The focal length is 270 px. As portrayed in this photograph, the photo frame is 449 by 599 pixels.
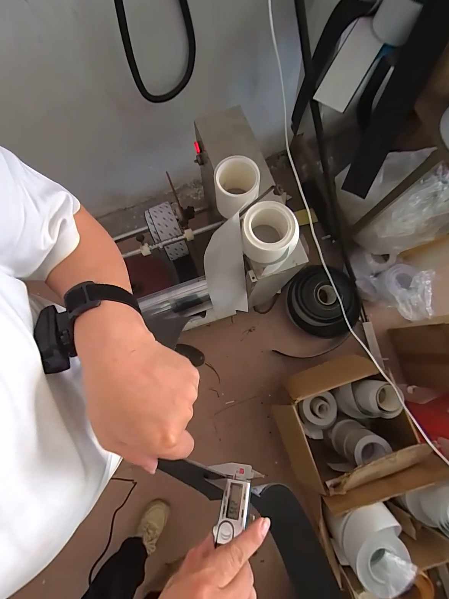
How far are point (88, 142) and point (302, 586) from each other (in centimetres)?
173.5

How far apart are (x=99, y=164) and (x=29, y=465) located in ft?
4.99

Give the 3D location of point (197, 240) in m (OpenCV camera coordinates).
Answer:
(-0.095, -0.209, 0.950)

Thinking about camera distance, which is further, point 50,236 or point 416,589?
point 416,589

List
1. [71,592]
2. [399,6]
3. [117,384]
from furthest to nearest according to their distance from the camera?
[71,592] > [399,6] > [117,384]

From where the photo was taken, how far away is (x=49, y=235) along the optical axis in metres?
0.26

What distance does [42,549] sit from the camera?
9.54 inches

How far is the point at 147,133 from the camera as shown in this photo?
111.6 centimetres

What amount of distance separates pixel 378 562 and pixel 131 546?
821 millimetres

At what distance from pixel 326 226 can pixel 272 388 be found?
804mm

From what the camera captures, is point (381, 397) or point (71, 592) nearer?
point (381, 397)

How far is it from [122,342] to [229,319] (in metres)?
1.03

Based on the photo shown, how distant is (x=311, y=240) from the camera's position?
131.1 centimetres

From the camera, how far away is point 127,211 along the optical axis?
1364 mm

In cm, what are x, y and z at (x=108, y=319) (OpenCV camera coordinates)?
(-10.2, 1.8, 23.4)

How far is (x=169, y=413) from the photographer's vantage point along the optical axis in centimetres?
21.0

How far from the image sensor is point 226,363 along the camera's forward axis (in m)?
1.22

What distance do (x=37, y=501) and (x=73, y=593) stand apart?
1.35 meters

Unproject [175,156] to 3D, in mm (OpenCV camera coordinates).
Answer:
(-208, -611, 1139)

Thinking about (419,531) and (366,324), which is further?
(366,324)

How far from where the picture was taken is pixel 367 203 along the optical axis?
980mm

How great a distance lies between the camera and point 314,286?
1.11 m

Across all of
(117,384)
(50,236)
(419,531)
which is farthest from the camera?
(419,531)
